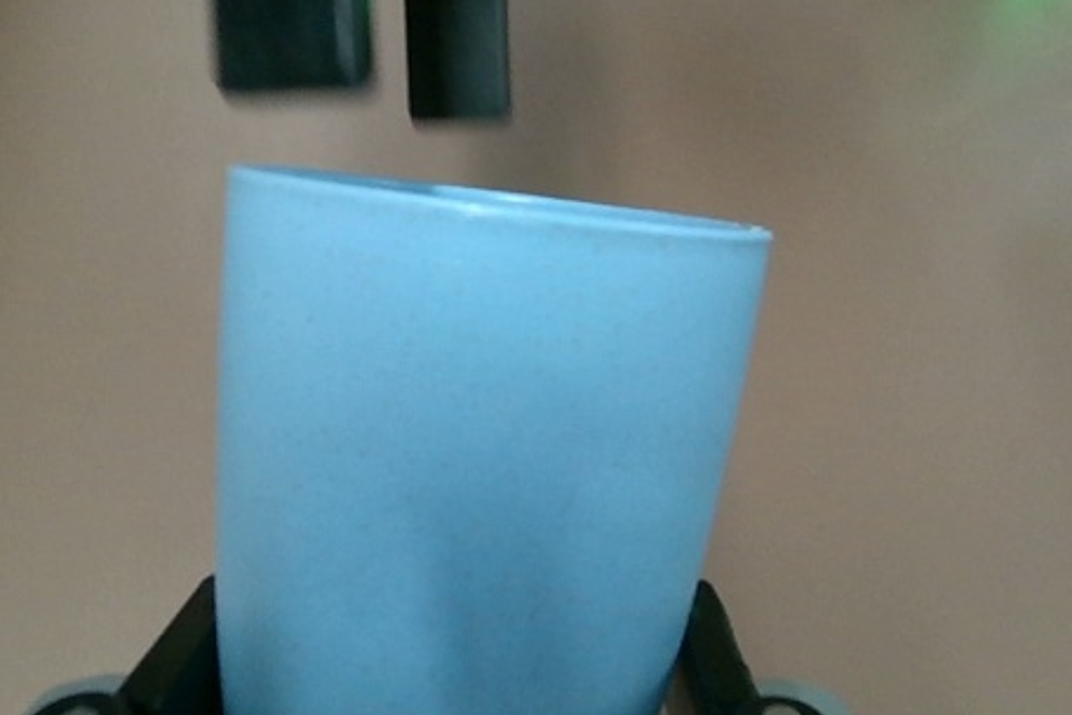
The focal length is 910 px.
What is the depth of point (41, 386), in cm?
47.1
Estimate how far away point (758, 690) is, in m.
0.121
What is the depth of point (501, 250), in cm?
9.2
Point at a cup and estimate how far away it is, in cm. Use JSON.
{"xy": [485, 386], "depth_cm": 9.6}
